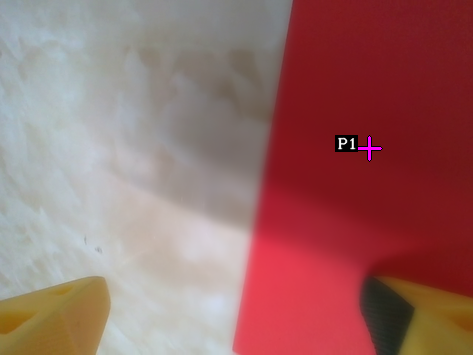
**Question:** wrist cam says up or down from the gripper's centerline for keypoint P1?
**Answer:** up

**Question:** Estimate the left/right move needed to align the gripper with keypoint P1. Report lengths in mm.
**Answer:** 37 millimetres right

